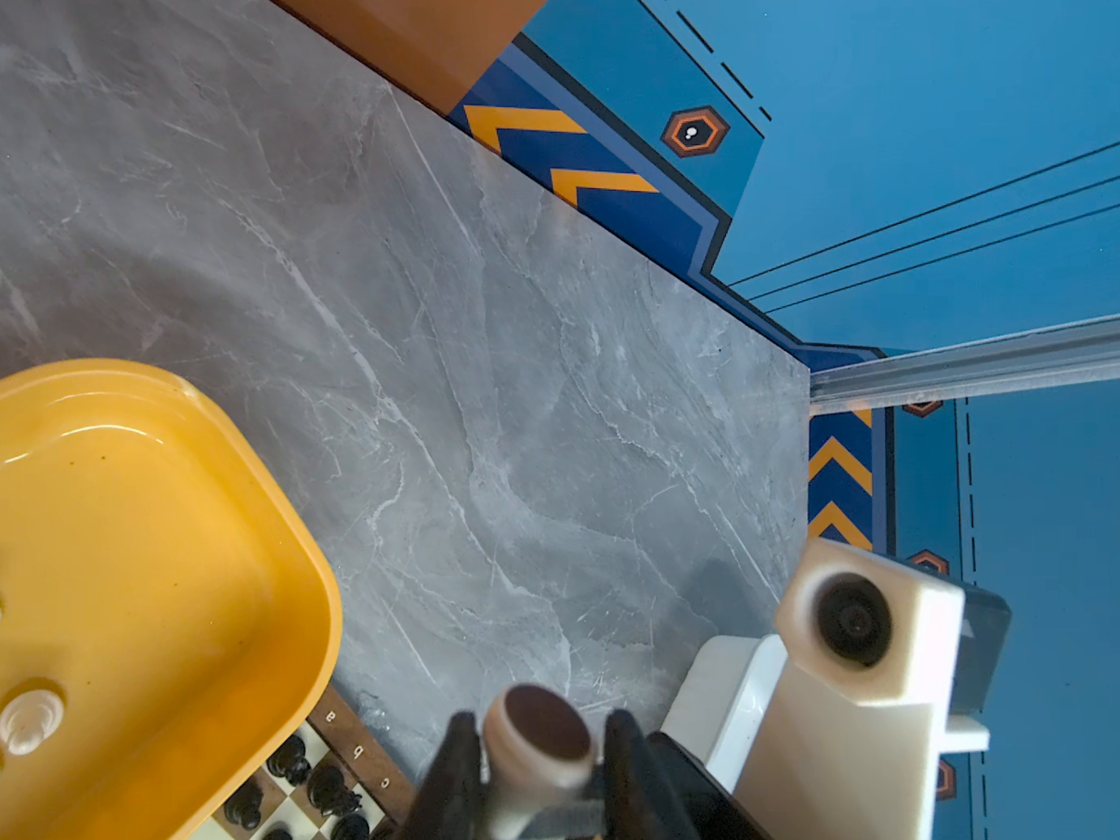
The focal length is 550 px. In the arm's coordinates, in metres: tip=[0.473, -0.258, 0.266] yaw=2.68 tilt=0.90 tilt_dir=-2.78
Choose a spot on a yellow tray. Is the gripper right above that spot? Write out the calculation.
Yellow tray: pixel (75, 490)
Where the gripper would land: (541, 747)
Offset right in the image ~ -0.064 m
Offset up in the image ~ 0.050 m
Image right, in the arm's axes = (cos(yaw), sin(yaw)) = (cos(2.68), sin(2.68)) = (-0.895, 0.445)
Image up, in the arm's axes = (-sin(yaw), cos(yaw)) = (-0.445, -0.895)
Move = offset right * image right + offset up * image up = -0.064 * (-0.895, 0.445) + 0.050 * (-0.445, -0.895) = (0.035, -0.073) m
New position = tip + move = (0.473, -0.258) + (0.035, -0.073) = (0.508, -0.331) m
Distance to move = sqrt(0.035**2 + (-0.073)**2) = 0.081 m
Lined up (within 0.02 m)? 0.081 >= 0.02, so no
